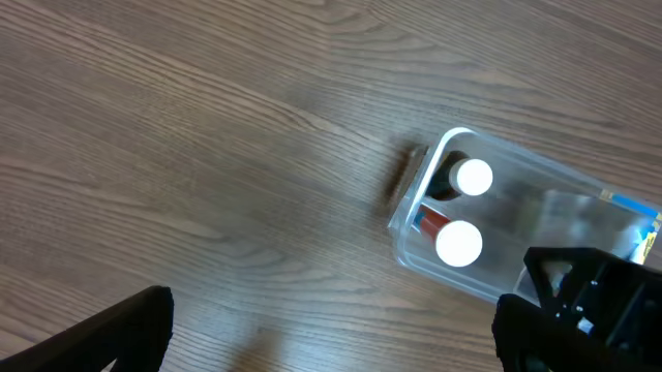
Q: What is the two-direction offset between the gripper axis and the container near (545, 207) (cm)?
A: right: 25.3 centimeters; down: 12.3 centimeters
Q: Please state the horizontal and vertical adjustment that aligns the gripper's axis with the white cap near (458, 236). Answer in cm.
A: right: 9.4 centimeters; down: 6.9 centimeters
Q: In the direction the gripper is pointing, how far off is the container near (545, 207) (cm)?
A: 27.5 centimeters
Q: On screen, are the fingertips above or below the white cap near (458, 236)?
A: below
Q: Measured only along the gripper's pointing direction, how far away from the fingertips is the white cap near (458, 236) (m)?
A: 0.136 meters
